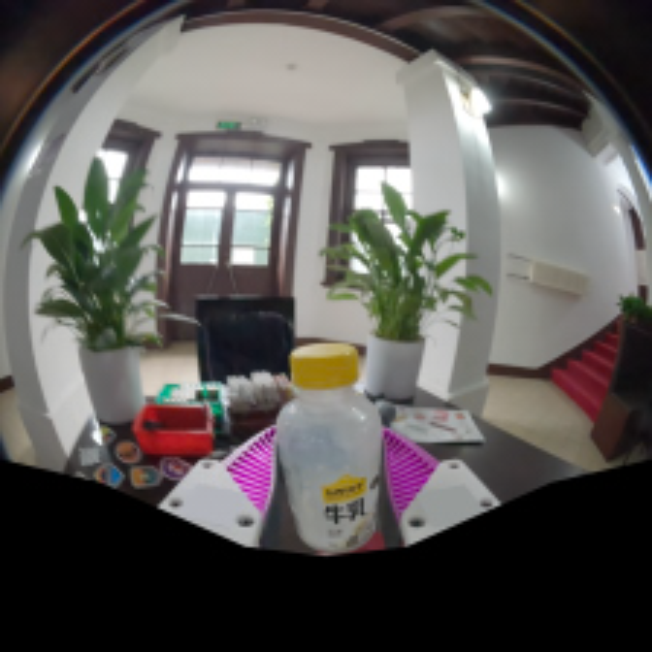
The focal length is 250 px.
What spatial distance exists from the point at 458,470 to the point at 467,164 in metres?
1.574

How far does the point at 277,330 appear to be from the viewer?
0.956 m

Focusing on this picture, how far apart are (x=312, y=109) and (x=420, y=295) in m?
3.307

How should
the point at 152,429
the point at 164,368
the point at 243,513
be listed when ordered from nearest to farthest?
the point at 243,513 → the point at 152,429 → the point at 164,368

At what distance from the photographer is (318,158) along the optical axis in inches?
121.05

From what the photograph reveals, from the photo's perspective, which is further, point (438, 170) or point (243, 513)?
point (438, 170)

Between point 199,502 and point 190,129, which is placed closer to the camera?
point 199,502

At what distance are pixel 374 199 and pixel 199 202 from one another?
2.447 meters

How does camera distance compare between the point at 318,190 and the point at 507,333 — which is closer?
the point at 507,333

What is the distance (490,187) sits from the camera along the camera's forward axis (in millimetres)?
1176

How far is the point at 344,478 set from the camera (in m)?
0.100

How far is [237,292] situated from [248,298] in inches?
102.26

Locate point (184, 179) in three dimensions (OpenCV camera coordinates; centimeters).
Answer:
(-197.3, -202.8, 267.7)

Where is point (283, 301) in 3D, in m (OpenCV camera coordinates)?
(-0.185, -0.102, 1.080)

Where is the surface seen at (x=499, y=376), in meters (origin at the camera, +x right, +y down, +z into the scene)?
(2.176, 0.655, 2.627)

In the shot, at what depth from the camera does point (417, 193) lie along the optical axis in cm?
137.0

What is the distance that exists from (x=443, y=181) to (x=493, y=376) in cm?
250.6

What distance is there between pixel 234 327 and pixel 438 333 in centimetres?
102.8

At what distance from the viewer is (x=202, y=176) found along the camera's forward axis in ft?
9.295

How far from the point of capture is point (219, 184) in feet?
9.694

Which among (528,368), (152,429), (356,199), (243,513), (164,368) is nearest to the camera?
(243,513)

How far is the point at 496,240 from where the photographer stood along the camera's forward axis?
123.6 cm

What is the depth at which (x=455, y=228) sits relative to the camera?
0.653 meters
